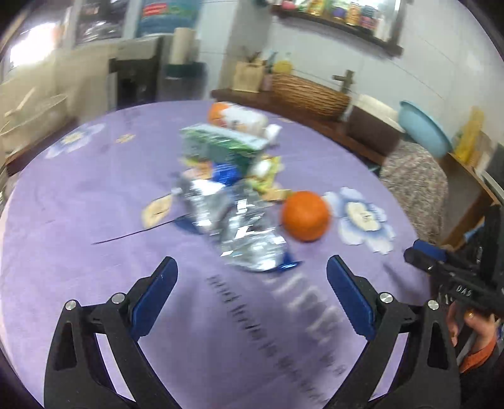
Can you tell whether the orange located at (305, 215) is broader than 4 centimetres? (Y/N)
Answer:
Y
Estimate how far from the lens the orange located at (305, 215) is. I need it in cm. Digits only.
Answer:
19.0
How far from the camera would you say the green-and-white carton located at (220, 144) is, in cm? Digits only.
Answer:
24.0
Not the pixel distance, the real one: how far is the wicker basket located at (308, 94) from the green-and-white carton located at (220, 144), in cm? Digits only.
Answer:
59.8
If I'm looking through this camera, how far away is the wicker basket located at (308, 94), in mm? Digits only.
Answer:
646
